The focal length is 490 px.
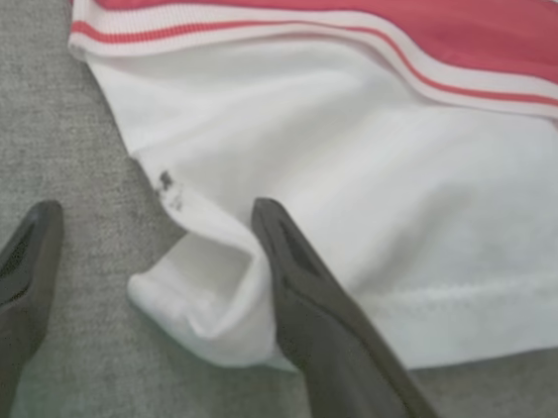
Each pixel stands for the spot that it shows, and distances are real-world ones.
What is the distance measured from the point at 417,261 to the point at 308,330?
0.04 meters

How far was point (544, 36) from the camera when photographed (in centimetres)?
18.7

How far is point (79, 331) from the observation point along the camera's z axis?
89 millimetres

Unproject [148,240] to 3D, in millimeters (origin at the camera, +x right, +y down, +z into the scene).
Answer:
(-28, 7, 103)

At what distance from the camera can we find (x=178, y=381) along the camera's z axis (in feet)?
0.31

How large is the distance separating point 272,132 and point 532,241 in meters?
0.07

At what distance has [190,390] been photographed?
0.310 ft

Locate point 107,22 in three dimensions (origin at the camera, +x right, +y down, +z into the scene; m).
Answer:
(-0.043, -0.048, 0.114)

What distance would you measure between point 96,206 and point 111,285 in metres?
0.02

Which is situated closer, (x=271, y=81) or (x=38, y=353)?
(x=38, y=353)

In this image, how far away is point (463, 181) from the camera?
0.12 metres

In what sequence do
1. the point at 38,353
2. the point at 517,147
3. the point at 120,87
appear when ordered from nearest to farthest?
the point at 38,353, the point at 120,87, the point at 517,147

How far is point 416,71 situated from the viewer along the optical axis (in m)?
0.15

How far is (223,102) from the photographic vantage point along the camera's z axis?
12.0cm

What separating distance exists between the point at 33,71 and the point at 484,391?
129 millimetres

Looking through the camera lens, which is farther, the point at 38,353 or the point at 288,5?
the point at 288,5

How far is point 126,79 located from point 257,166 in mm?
39

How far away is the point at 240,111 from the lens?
11.8cm

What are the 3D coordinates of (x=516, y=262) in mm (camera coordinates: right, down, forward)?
(53, 12, 128)

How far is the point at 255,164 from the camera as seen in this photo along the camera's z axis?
0.380 feet

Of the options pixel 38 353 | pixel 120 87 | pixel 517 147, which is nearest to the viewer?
pixel 38 353

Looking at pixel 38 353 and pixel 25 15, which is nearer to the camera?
pixel 38 353

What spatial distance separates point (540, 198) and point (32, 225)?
0.12 meters
